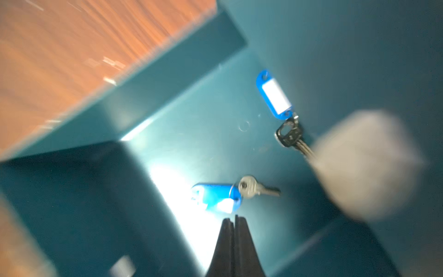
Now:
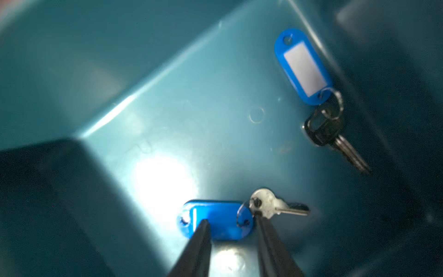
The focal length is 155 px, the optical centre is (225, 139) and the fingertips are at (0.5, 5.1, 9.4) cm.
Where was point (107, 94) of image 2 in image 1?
[143, 112]
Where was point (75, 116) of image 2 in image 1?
[120, 127]
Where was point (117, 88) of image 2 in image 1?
[149, 108]
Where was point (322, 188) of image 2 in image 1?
[287, 180]
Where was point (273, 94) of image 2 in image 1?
[255, 112]
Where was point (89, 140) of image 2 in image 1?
[127, 142]
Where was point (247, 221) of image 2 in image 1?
[237, 198]
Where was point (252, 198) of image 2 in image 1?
[241, 181]
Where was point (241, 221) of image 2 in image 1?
[233, 197]
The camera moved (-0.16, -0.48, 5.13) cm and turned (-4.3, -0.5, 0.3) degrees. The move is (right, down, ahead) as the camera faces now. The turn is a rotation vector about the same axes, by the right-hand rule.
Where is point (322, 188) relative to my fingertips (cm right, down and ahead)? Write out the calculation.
In image 1: (287, 180)
Lens distortion: small
With the camera's turn undone = (287, 180) rotated by (4.3, 0.5, -0.3) degrees = (288, 168)
Shift in x = 288 - 322 = -34 px
Pixels from centre = 288 - 225 = 63 px
Depth = (focal length * move right - pixels from centre * move ahead) / shift = (155 * (-0.16) - 63 * 5.13) / (-34) = (-24.8 - 323.19) / (-34) = -347.99 / (-34) = 10.2 cm
Right of the camera = (x - centre x) * depth / focal length = (322 - 225) * 10.2 / 155 = 6.4 cm
Down from the camera = (y - centre y) * depth / focal length = (188 - 139) * 10.2 / 155 = 3.2 cm
Offset = (right, down, depth) - fingertips = (6.4, 3.2, 10.2) - (0.5, 5.1, 9.4) = (5.9, -1.9, 0.8) cm
Between the fingers? no
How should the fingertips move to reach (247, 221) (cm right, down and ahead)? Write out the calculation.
In image 1: (237, 198)
Lens distortion: small
With the camera's turn undone = (237, 198) rotated by (4.3, 0.5, -0.3) degrees = (238, 185)
Shift in y = 185 - 221 = -36 px
Pixels from centre = 185 - 139 = 46 px
Depth = (focal length * move down - pixels from centre * move ahead) / shift = (155 * (-0.48) - 46 * 5.13) / (-36) = (-74.4 - 235.98) / (-36) = -310.38 / (-36) = 8.6 cm
Right of the camera ~ 1.2 cm
Down from the camera ~ 4.3 cm
Offset = (right, down, depth) - fingertips = (1.2, 4.3, 8.6) - (0.5, 5.1, 9.4) = (0.7, -0.8, -0.8) cm
Between the fingers? maybe
